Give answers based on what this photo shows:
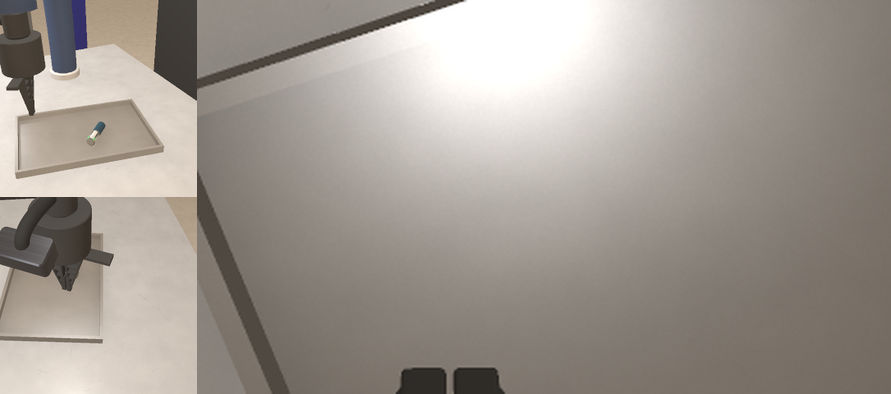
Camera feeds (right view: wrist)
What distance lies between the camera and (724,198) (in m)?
0.25

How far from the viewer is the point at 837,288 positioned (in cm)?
26.1

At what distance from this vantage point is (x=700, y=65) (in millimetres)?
238

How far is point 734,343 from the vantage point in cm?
26.4

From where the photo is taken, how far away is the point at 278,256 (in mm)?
244

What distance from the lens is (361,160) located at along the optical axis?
238mm

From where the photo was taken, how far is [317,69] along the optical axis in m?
0.22

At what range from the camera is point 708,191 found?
24.9 cm
